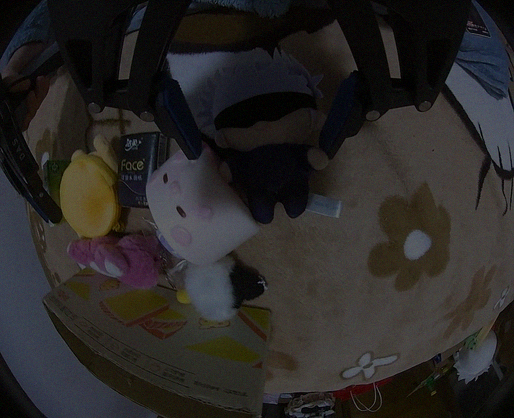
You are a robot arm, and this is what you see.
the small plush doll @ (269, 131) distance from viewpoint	4 inches.
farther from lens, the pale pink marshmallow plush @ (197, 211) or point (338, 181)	Point (338, 181).
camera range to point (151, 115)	3 inches.
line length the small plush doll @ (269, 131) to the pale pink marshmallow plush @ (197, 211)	2 inches.
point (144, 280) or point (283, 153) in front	Point (283, 153).
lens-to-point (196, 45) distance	5 inches.
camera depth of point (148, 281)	6 inches.
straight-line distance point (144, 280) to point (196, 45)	9 inches.
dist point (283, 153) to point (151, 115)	3 inches.
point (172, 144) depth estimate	6 inches.
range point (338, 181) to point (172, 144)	5 inches.
